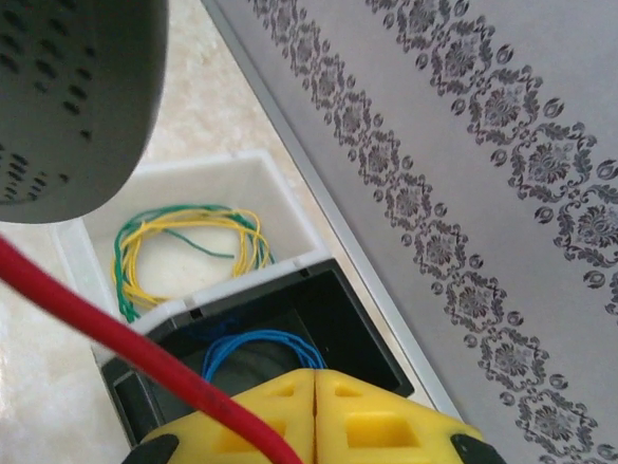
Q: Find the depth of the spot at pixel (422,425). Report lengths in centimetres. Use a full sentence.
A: The range from the camera to the spot at pixel (422,425) is 6.6 cm.
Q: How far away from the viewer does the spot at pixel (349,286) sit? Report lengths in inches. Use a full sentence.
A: Seen from the camera, the spot at pixel (349,286) lies at a depth of 13.1 in.
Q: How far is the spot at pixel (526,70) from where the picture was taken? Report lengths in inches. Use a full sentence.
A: Looking through the camera, the spot at pixel (526,70) is about 12.6 in away.
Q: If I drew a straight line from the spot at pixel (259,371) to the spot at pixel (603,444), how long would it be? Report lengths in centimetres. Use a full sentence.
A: As the crow flies, the spot at pixel (259,371) to the spot at pixel (603,444) is 28.2 cm.
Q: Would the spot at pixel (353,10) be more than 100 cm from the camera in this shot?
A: No
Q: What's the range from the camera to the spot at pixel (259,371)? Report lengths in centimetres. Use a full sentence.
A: From where the picture was taken, the spot at pixel (259,371) is about 34.3 cm away.
